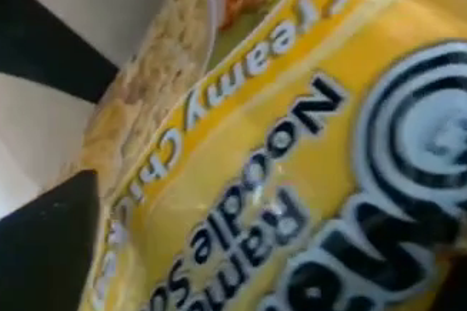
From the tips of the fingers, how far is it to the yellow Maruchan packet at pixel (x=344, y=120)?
1.7in
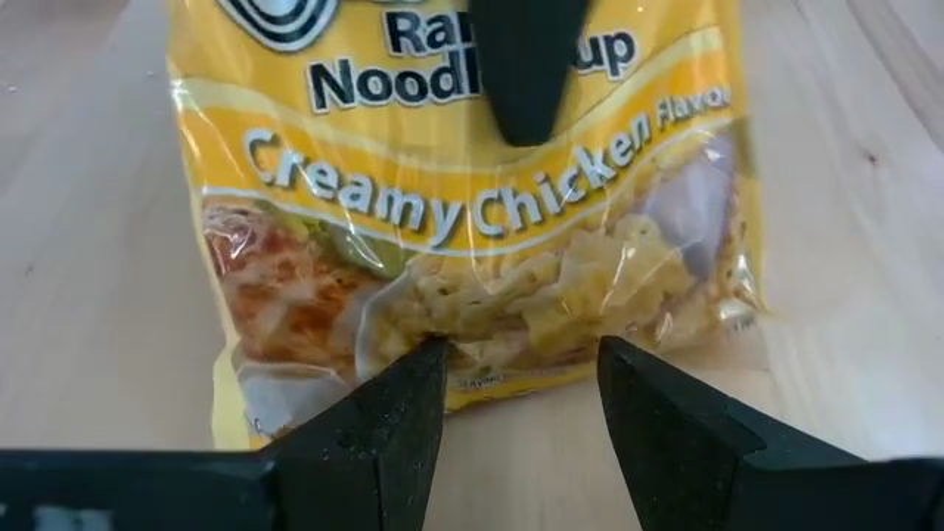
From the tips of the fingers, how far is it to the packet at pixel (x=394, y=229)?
1.6in
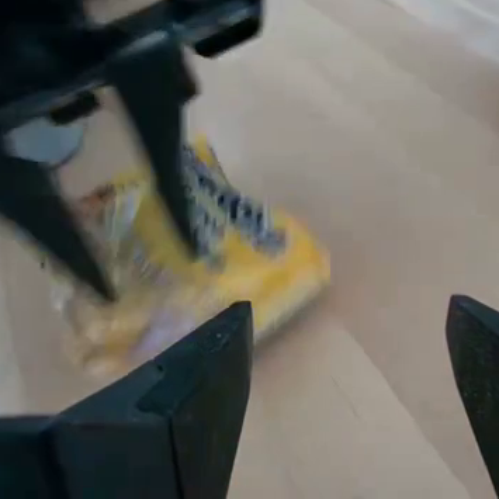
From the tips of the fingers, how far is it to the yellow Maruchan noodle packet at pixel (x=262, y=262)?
3.6in
